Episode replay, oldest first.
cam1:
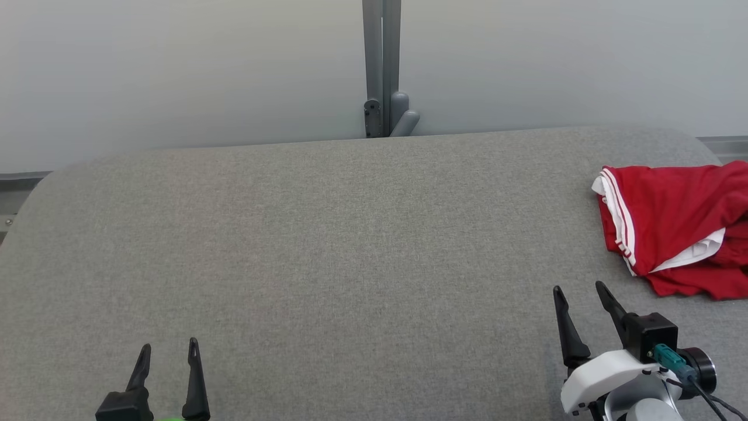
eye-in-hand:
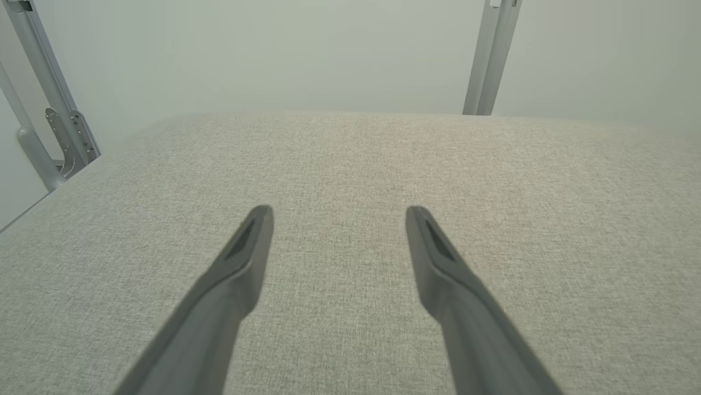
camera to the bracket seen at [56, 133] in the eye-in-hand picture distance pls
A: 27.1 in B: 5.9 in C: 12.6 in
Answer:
A
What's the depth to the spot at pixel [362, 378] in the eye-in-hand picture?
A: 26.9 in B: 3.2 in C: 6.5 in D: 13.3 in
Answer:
C
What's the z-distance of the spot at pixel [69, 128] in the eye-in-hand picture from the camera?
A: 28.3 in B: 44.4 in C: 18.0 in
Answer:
A
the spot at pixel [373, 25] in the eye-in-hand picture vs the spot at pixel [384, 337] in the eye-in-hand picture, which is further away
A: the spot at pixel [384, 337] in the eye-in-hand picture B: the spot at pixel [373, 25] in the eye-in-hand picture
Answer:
B
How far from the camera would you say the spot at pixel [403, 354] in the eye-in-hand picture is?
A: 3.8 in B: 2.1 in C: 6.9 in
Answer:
C
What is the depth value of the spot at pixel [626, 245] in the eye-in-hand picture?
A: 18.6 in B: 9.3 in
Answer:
B
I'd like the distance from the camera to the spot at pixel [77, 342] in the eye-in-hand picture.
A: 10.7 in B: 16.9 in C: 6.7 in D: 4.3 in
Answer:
C
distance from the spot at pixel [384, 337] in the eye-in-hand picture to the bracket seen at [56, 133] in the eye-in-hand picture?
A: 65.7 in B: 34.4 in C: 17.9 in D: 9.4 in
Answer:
B
